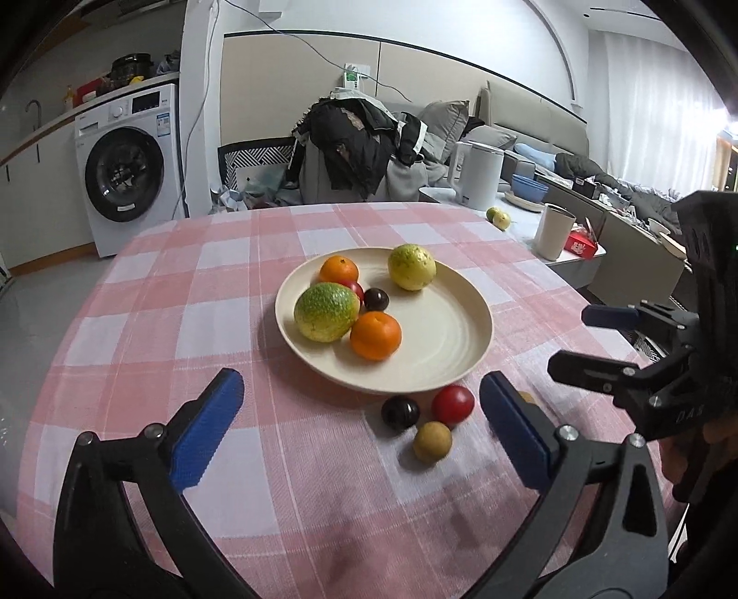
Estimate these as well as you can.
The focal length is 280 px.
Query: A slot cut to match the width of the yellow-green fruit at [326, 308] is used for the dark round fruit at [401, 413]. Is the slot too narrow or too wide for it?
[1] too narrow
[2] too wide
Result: 2
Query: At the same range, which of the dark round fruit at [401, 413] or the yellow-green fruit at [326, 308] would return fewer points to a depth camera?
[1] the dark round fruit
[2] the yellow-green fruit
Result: 1
